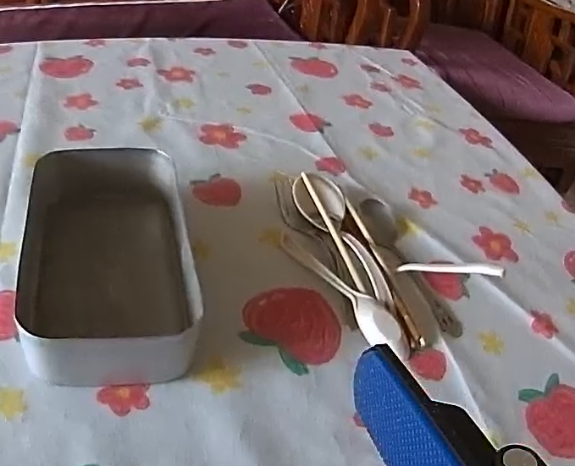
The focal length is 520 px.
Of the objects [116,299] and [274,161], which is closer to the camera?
[116,299]

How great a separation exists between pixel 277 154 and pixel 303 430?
1.091 ft

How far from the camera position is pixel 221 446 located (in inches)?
12.28

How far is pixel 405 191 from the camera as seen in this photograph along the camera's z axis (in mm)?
576

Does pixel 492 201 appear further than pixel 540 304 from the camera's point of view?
Yes

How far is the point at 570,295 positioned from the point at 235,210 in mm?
370

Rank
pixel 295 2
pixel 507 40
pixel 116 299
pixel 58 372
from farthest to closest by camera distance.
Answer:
pixel 507 40, pixel 295 2, pixel 116 299, pixel 58 372

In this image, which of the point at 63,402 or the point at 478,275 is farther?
the point at 478,275

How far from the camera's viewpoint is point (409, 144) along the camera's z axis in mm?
664

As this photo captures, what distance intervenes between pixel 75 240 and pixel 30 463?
205 millimetres

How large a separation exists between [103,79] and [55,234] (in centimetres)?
31.7

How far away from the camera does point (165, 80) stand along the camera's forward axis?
67.7 cm

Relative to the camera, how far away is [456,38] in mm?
1457

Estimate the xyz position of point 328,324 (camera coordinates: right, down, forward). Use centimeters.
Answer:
(3.5, 7.2, 41.0)

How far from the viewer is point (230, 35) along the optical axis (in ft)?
3.71

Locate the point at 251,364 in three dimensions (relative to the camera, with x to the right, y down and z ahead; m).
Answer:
(-0.023, 0.094, 0.366)

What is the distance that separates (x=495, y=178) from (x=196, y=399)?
1.617ft

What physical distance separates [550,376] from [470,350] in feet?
0.28

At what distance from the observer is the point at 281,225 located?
1.605ft

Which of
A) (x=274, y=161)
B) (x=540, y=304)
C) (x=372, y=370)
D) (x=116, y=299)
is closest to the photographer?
(x=372, y=370)

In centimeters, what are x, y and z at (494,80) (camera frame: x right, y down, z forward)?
(53.5, -35.8, 119.0)

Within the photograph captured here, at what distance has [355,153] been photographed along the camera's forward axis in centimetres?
61.6

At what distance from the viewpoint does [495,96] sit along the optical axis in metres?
1.15
